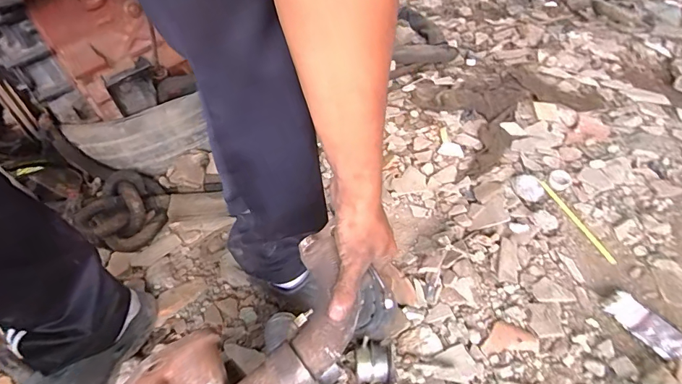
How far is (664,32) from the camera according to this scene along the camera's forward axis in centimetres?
148.4

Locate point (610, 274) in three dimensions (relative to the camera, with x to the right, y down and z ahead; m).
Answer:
(0.463, 0.142, 0.731)

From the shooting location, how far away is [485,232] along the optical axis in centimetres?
78.1

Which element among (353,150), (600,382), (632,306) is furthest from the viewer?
(632,306)

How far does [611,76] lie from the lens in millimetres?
1223

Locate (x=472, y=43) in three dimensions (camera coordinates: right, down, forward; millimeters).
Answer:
(457, -516, 1448)

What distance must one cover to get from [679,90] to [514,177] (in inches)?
25.43

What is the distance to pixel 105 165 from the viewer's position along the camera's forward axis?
87.3cm

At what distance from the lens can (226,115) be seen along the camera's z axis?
0.427 m

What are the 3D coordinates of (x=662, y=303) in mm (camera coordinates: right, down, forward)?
(513, 178, 681)

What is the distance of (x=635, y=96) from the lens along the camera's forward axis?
1127mm

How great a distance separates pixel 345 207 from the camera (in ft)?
1.302

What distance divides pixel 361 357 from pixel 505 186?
0.502 meters

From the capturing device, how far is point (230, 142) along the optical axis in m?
0.453

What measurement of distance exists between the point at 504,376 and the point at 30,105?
1004 mm

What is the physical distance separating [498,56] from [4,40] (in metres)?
1.315

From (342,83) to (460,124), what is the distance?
0.828 metres

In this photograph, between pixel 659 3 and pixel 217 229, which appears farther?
pixel 659 3

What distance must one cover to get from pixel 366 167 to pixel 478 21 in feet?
4.777

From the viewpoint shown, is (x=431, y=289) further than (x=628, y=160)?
No

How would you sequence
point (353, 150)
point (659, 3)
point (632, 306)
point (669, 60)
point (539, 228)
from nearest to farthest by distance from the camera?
point (353, 150) < point (632, 306) < point (539, 228) < point (669, 60) < point (659, 3)

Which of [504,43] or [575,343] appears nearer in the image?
[575,343]

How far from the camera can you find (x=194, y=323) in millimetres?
682
